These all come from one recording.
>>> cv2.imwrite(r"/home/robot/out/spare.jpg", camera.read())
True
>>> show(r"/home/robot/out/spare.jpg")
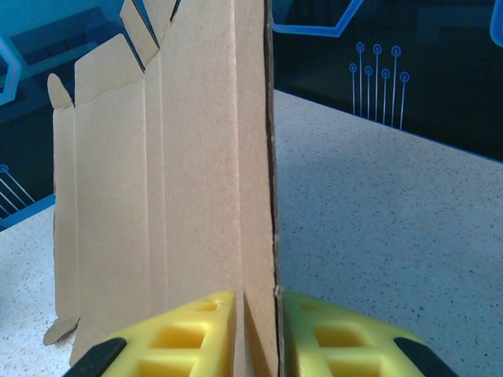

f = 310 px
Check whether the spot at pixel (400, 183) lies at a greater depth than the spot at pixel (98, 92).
yes
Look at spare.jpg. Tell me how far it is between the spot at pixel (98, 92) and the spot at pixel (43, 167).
0.445 m
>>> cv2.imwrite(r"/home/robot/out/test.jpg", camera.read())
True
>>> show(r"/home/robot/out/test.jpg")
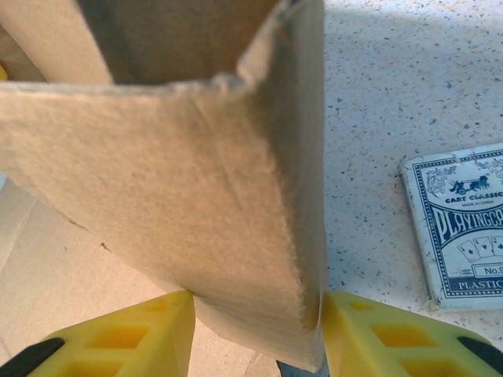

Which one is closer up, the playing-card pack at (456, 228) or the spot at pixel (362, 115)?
the playing-card pack at (456, 228)
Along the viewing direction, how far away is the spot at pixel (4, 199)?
0.376 m
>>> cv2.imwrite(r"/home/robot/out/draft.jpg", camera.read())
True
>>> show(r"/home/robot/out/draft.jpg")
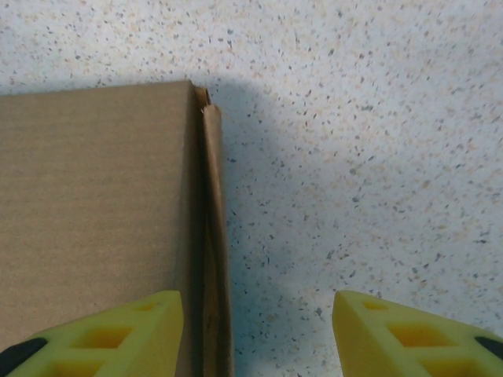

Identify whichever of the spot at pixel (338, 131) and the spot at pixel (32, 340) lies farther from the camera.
the spot at pixel (338, 131)
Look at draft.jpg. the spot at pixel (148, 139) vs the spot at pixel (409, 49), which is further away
the spot at pixel (409, 49)
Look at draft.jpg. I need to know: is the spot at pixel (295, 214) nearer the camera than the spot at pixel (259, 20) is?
yes
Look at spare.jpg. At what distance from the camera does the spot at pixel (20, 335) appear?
0.400 m
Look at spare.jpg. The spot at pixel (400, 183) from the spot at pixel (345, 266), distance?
0.164 m
